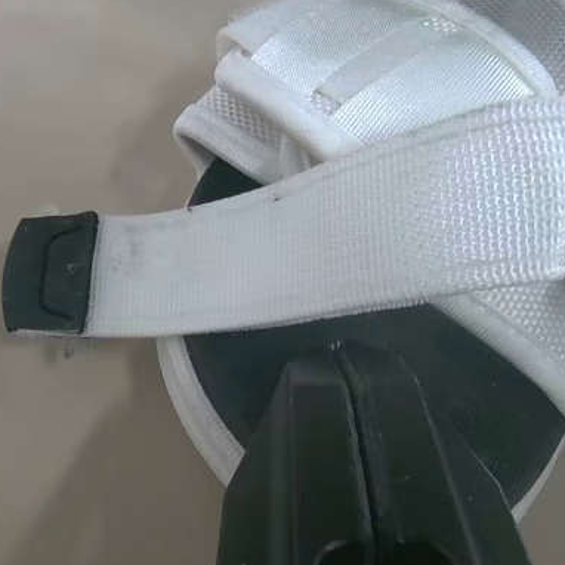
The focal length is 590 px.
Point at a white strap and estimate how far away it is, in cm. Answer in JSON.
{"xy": [462, 204], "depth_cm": 8.9}
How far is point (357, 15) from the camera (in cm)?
11.5
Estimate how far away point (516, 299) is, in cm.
10.0
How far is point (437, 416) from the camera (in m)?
0.069
